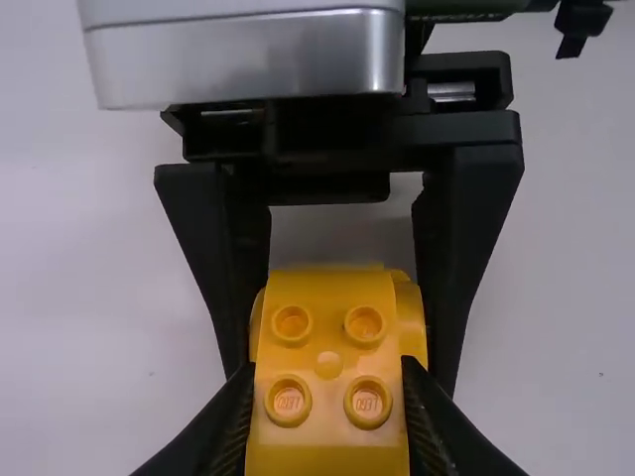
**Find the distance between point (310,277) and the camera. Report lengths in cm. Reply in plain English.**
It's about 10.1 cm away.

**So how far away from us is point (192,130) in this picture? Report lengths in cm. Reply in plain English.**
I'd estimate 10.2 cm.

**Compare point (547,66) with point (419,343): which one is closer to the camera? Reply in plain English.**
Point (419,343) is closer to the camera.

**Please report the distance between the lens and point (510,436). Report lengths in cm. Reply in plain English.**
It's about 12.1 cm away.

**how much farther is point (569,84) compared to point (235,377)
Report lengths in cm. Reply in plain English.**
13.0 cm behind.

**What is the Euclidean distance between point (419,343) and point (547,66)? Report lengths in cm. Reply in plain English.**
I'd say 20.6 cm.

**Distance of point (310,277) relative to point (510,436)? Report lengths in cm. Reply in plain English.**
About 8.4 cm, straight-line.

